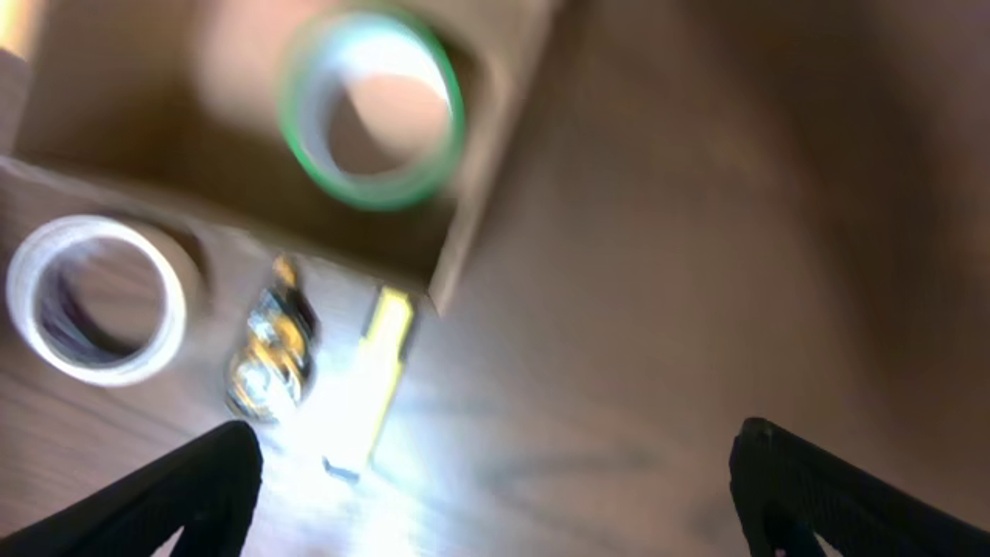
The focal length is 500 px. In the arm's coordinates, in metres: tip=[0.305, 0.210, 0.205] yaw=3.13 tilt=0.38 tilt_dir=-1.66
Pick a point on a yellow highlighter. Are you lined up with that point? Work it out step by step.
Yellow highlighter: pixel (368, 381)
Where the gripper would land: (480, 316)
Error right in the picture ≈ -0.069 m
Error up in the picture ≈ -0.042 m
Picture right, in the arm's axes = (cos(yaw), sin(yaw)) = (cos(3.13), sin(3.13)) = (-1.000, 0.012)
Picture up, in the arm's axes = (-sin(yaw), cos(yaw)) = (-0.012, -1.000)
Move = error right × picture right + error up × picture up = -0.069 × (-1.000, 0.012) + (-0.042) × (-0.012, -1.000) = (0.070, 0.041) m
Goal = tip + move = (0.305, 0.210) + (0.070, 0.041) = (0.375, 0.251) m
Length of the move = √(0.070² + 0.041²) = 0.081 m
Lined up (within 0.02 m)? 0.081 ≥ 0.02, so no
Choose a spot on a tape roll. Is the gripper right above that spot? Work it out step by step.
Tape roll: pixel (42, 307)
Where the gripper would land: (480, 316)
Error right in the picture ≈ -0.248 m
Error up in the picture ≈ 0.006 m
Picture right, in the arm's axes = (cos(yaw), sin(yaw)) = (cos(3.13), sin(3.13)) = (-1.000, 0.012)
Picture up, in the arm's axes = (-sin(yaw), cos(yaw)) = (-0.012, -1.000)
Move = error right × picture right + error up × picture up = -0.248 × (-1.000, 0.012) + 0.006 × (-0.012, -1.000) = (0.248, -0.009) m
Goal = tip + move = (0.305, 0.210) + (0.248, -0.009) = (0.553, 0.201) m
Length of the move = √(0.248² + (-0.009)²) = 0.248 m
Lined up (within 0.02 m)? 0.248 ≥ 0.02, so no
